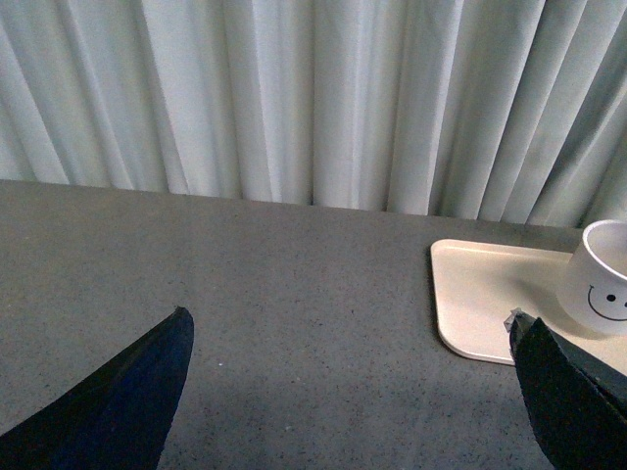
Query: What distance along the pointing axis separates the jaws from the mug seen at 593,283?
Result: It's 0.230 meters.
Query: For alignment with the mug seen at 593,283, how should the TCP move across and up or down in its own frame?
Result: The gripper should go 0.266 meters right and 0.157 meters down.
